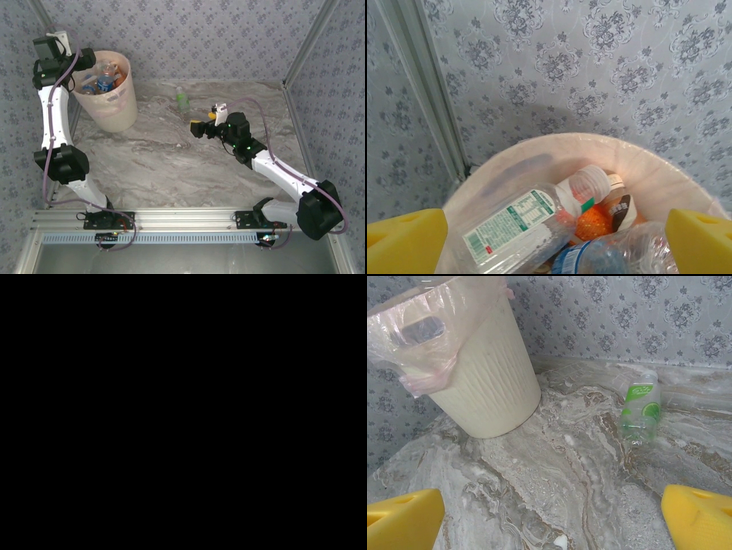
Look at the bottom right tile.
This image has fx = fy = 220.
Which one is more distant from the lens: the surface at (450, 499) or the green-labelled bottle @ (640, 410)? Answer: surface at (450, 499)
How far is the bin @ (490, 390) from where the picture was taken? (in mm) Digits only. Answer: 420
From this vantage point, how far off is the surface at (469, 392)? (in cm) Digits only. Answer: 40.8
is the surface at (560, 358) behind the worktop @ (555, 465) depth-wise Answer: Yes.
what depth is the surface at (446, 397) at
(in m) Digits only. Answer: 0.416
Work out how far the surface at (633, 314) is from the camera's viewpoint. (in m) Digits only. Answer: 0.479
